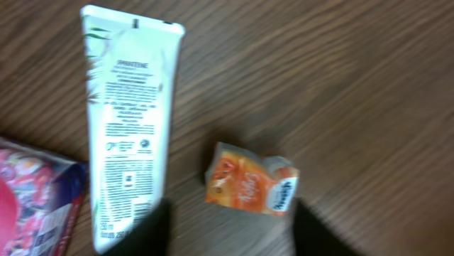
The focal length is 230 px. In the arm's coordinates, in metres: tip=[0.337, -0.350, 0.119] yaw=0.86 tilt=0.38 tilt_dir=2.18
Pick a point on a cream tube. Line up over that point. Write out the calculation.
Cream tube: pixel (131, 41)
Going straight down, the gripper lands at: (215, 158)
Gap right in the image: about -0.066 m
Gap up in the image: about 0.094 m
Image right, in the arm's axes = (cos(yaw), sin(yaw)) = (cos(0.86), sin(0.86)) = (0.652, 0.758)
Image up, in the arm's axes = (-sin(yaw), cos(yaw)) = (-0.758, 0.652)
Move = gap right * image right + gap up * image up = -0.066 * (0.652, 0.758) + 0.094 * (-0.758, 0.652) = (-0.114, 0.011) m
Goal = tip + move = (0.337, -0.350) + (-0.114, 0.011) = (0.223, -0.339) m
Length of the move = sqrt((-0.114)^2 + 0.011^2) = 0.115 m
Lined up before moving (within 0.02 m)? 0.115 >= 0.02, so no
